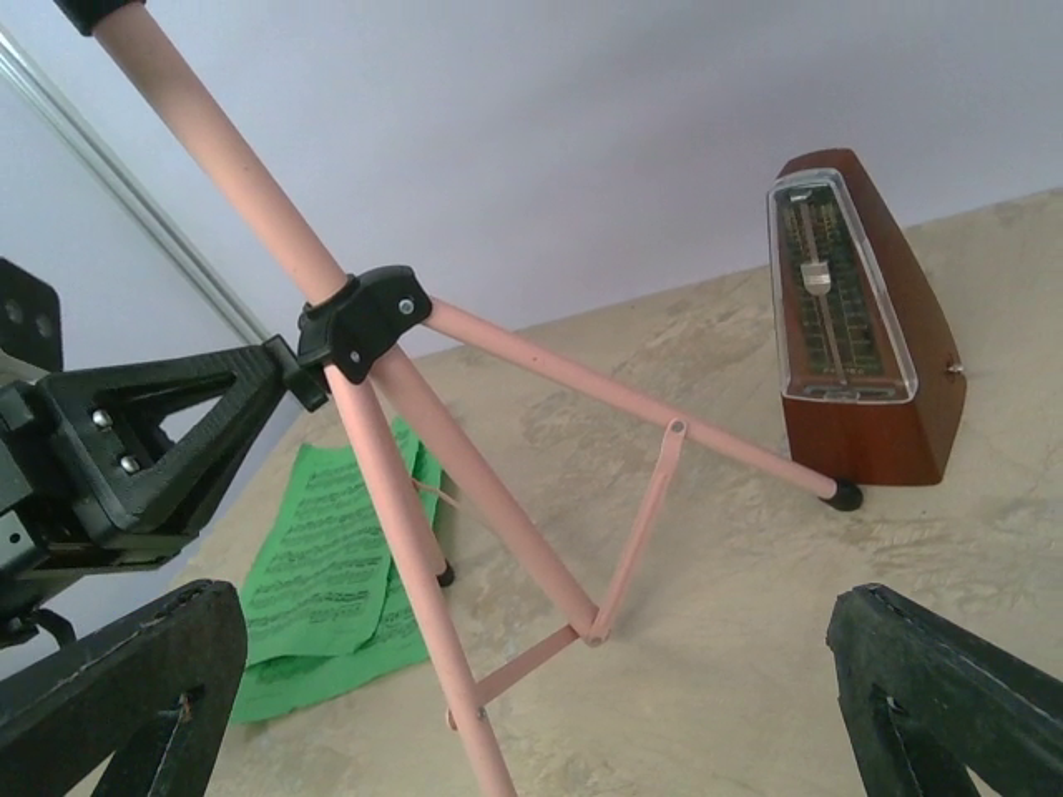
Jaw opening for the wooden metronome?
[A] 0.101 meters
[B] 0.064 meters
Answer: A
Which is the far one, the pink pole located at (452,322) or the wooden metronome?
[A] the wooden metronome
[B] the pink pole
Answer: A
